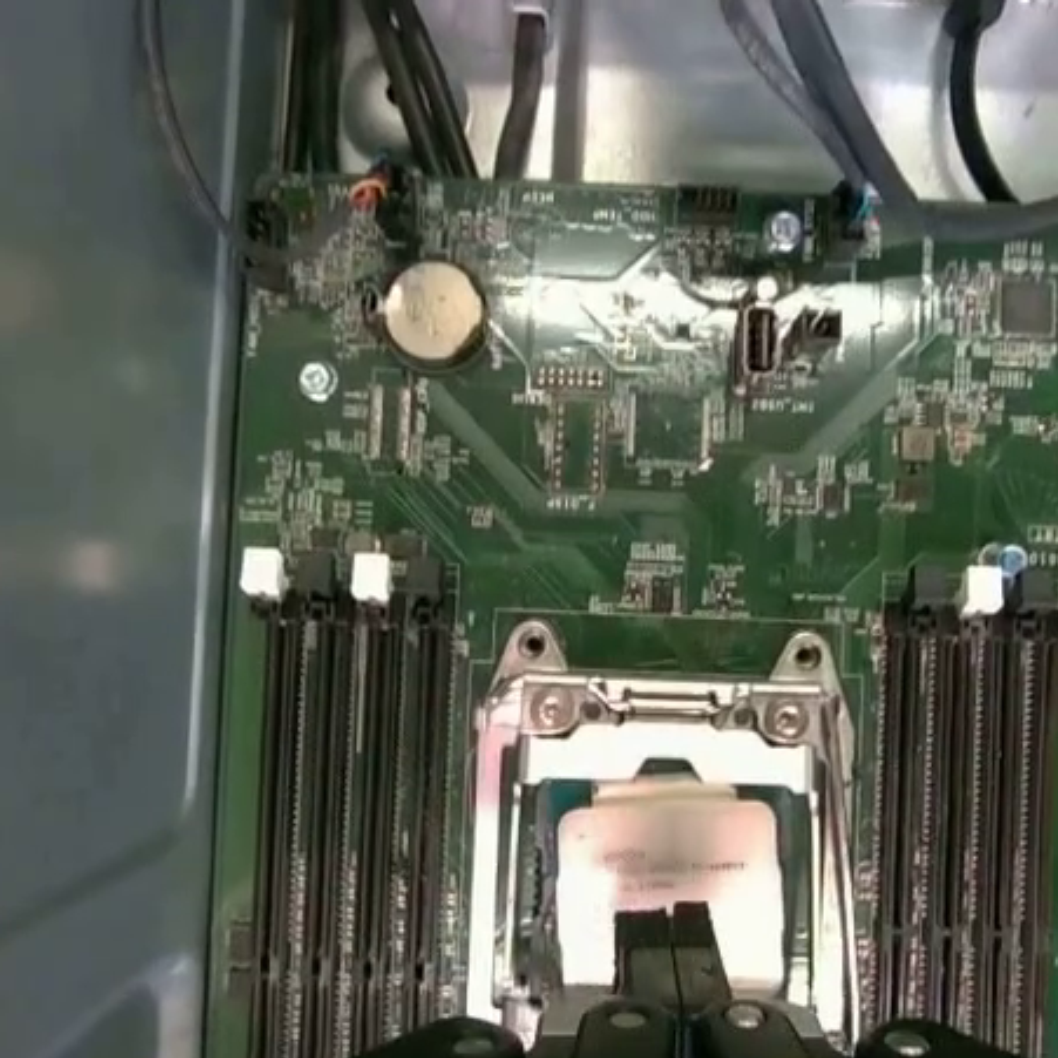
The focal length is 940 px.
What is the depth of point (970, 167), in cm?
20.1
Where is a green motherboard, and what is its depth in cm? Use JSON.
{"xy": [641, 472], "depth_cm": 19.1}
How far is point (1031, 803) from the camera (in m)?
0.18
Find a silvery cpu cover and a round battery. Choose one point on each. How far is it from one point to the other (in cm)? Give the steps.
Silvery cpu cover: at (665, 702), depth: about 18.4 cm
Round battery: at (430, 310), depth: about 18.5 cm
Gap in the image plane: about 9.1 cm
Depth gap = 18.5 - 18.4 = 0.1 cm
Distance = sqrt(gap in the image plane^2 + depth gap^2) = sqrt(9.1^2 + 0.1^2) = 9.1 cm
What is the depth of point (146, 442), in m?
0.16
